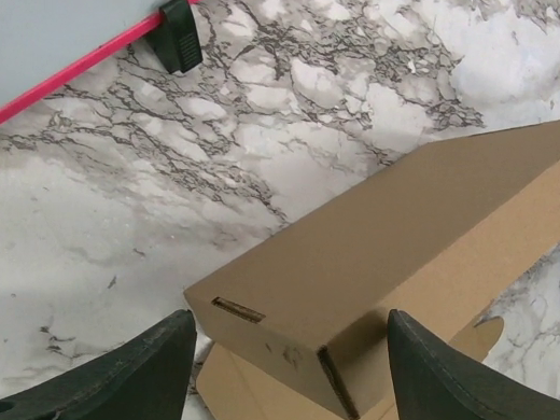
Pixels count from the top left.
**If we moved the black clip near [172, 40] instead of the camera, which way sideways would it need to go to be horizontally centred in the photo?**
Right

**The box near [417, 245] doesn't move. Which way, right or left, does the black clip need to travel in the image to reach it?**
Right

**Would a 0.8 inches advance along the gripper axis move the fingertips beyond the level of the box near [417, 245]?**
No

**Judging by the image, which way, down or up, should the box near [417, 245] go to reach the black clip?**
Up

